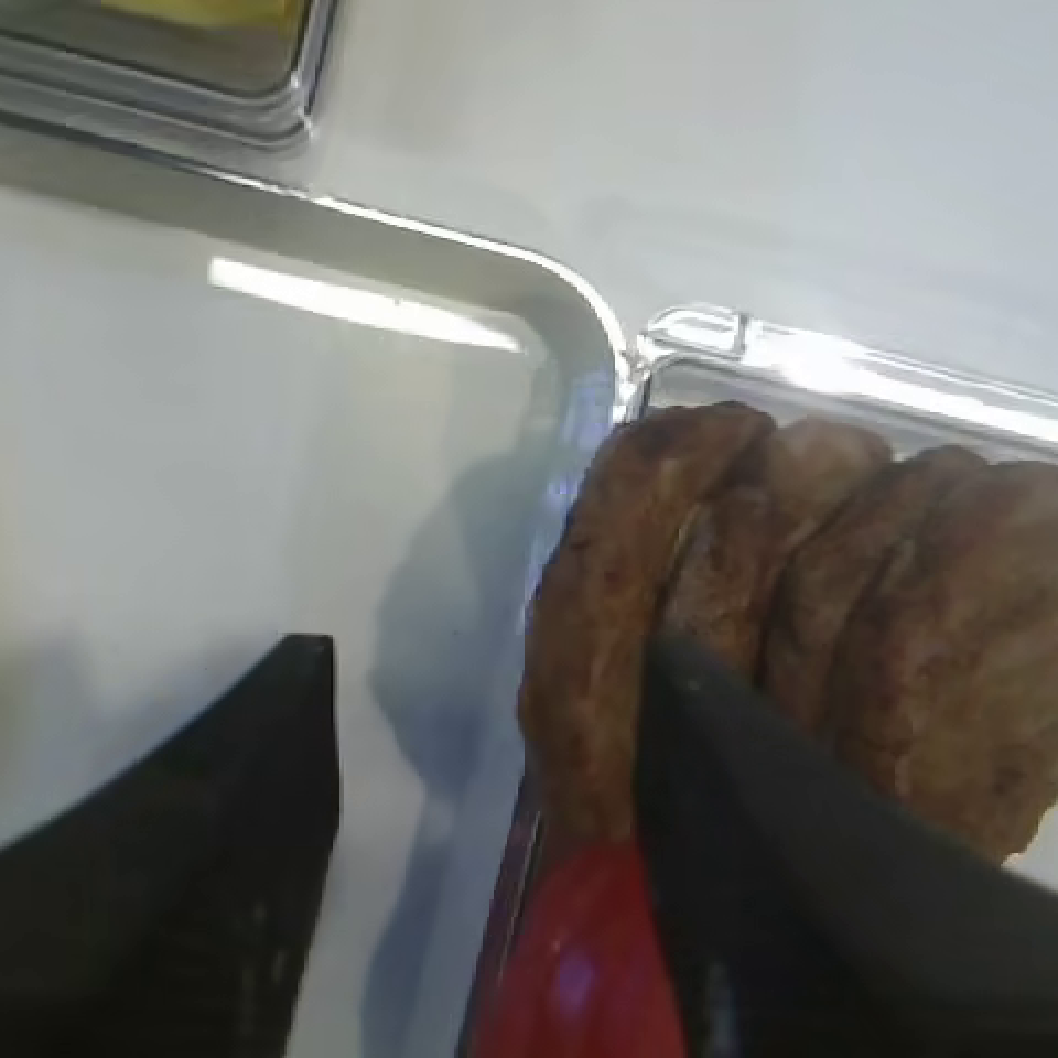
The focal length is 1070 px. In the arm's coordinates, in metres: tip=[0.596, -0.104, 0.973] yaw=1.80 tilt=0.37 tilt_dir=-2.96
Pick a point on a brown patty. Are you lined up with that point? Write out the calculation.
Brown patty: at (977, 671)
Spot straight below the gripper: (476, 596)
Gap right in the image ≈ 0.103 m
Gap up in the image ≈ -0.010 m
Image right, in the arm's axes = (cos(yaw), sin(yaw)) = (cos(1.80), sin(1.80)) = (-0.227, 0.974)
Image up, in the arm's axes = (-sin(yaw), cos(yaw)) = (-0.974, -0.227)
Move = gap right × image right + gap up × image up = 0.103 × (-0.227, 0.974) + (-0.010) × (-0.974, -0.227) = (-0.014, 0.103) m
New position = tip + move = (0.596, -0.104) + (-0.014, 0.103) = (0.582, -0.001) m
Distance to move = √((-0.014)² + 0.103²) = 0.104 m
Lined up (within 0.02 m)? 0.104 ≥ 0.02, so no
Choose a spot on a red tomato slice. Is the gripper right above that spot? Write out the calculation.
Red tomato slice: at (585, 990)
Spot straight below the gripper: (476, 596)
Gap right in the image ≈ 0.021 m
Gap up in the image ≈ -0.069 m
Image right, in the arm's axes = (cos(yaw), sin(yaw)) = (cos(1.80), sin(1.80)) = (-0.227, 0.974)
Image up, in the arm's axes = (-sin(yaw), cos(yaw)) = (-0.974, -0.227)
Move = gap right × image right + gap up × image up = 0.021 × (-0.227, 0.974) + (-0.069) × (-0.974, -0.227) = (0.062, 0.036) m
New position = tip + move = (0.596, -0.104) + (0.062, 0.036) = (0.658, -0.068) m
Distance to move = √(0.062² + 0.036²) = 0.072 m
Lined up (within 0.02 m)? 0.072 ≥ 0.02, so no
